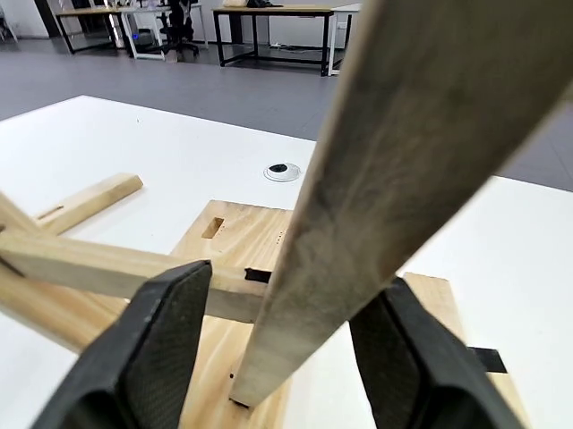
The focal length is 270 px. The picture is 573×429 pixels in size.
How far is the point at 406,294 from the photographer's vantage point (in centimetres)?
6.8

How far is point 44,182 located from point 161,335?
44.7 centimetres

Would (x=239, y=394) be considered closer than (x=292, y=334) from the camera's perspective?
No

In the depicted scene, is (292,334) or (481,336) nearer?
(292,334)

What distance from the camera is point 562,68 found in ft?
0.107

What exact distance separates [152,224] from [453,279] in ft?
1.002

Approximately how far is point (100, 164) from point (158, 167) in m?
0.092

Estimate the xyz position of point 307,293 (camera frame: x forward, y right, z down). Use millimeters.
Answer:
(67, 6, 14)

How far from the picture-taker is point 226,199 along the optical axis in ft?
1.084

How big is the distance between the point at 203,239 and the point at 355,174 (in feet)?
0.825

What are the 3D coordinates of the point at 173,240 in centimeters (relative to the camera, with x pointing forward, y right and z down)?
(28.3, -11.4, 0.5)

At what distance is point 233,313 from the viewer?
105mm

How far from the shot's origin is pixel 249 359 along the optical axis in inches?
4.39

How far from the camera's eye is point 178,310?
72 mm

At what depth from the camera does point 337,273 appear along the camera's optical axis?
62mm

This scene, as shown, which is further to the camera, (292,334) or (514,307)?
(514,307)

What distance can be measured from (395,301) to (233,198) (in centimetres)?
28.7

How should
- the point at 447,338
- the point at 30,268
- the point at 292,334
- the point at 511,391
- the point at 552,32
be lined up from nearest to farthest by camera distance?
the point at 552,32 → the point at 447,338 → the point at 292,334 → the point at 30,268 → the point at 511,391

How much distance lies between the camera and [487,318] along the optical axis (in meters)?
0.210

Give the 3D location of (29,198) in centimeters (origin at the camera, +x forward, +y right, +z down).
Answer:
(35.0, -32.8, -4.9)

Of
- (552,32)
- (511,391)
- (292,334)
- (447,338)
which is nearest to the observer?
(552,32)

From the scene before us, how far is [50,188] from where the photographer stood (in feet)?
1.194

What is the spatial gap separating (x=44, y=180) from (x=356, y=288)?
0.480 m
